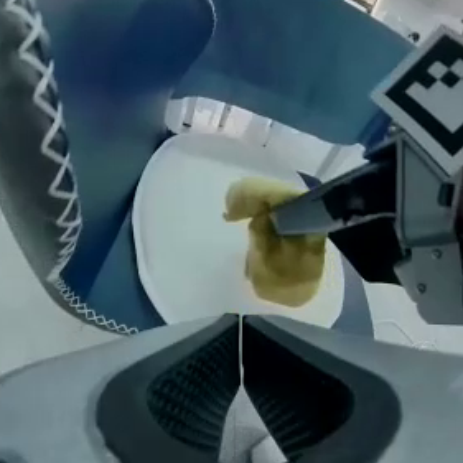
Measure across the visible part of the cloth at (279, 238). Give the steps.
True size ≈ 12.0 cm
Opposite edges: (256, 176), (304, 305)
Apparent size = √((304 - 256)² + (305 - 176)²) = 138 px
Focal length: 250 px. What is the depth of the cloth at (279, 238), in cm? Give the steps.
Distance from the camera = focal length × true size / apparent size = 250 × 12.0 / 138 = 21.7 cm
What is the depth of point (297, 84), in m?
0.552
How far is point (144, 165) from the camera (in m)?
0.357
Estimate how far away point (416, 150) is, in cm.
11.0
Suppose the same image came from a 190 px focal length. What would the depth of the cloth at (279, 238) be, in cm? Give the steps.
Distance from the camera = focal length × true size / apparent size = 190 × 12.0 / 138 = 16.5 cm
